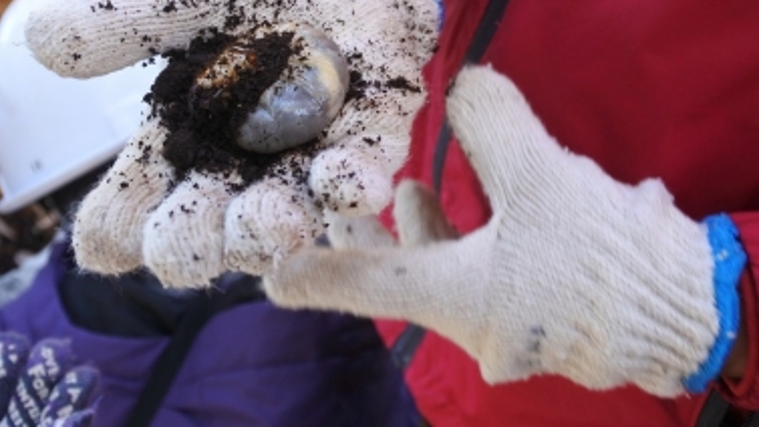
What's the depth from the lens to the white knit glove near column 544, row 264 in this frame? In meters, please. 0.381 metres
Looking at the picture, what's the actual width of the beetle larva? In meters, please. 0.045 metres
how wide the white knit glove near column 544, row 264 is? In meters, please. 0.086 metres
